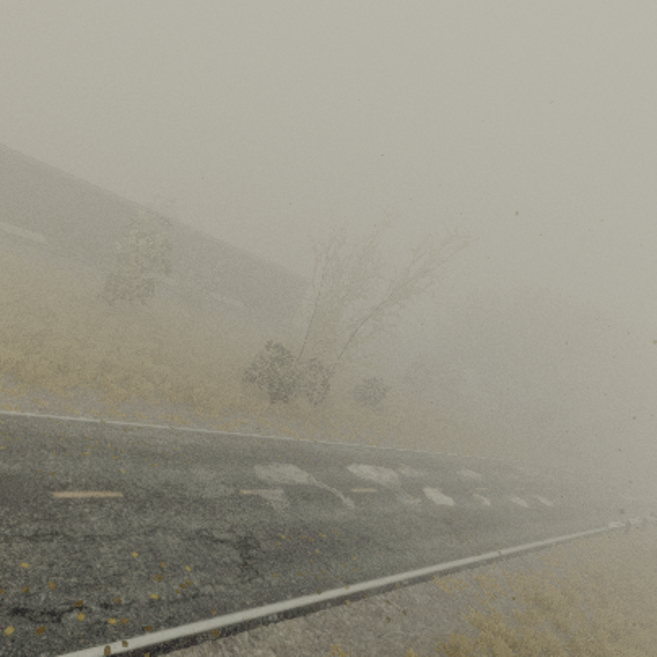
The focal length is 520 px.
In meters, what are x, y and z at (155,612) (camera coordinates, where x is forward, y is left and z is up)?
(9.10, 2.96, -4.80)

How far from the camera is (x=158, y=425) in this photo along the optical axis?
1634 cm

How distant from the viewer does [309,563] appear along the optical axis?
12.8m

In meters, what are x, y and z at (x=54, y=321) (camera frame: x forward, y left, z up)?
(20.57, 11.03, 0.33)

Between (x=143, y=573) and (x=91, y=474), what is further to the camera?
(x=91, y=474)

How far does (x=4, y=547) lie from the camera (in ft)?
28.6

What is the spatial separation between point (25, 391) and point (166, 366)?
6889 millimetres

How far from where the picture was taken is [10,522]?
365 inches

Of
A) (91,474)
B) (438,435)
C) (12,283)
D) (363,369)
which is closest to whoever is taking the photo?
(91,474)

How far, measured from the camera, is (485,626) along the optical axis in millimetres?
14104

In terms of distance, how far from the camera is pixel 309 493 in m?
16.4

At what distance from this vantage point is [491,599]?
1612 cm

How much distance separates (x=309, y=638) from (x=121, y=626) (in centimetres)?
387

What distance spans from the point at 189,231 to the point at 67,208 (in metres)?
8.51

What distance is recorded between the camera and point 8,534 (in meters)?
9.01

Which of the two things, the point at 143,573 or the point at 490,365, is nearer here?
the point at 143,573

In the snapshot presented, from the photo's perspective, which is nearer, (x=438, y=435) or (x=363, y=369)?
(x=438, y=435)

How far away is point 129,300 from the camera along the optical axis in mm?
27151

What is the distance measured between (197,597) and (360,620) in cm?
402

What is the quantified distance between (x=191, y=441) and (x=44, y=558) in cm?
724

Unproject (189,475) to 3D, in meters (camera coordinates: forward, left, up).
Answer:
(13.91, 3.69, -3.85)

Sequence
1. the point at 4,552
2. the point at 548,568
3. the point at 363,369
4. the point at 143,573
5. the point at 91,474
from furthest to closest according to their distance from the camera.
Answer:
the point at 363,369, the point at 548,568, the point at 91,474, the point at 143,573, the point at 4,552

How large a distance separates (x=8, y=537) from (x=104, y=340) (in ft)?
46.4
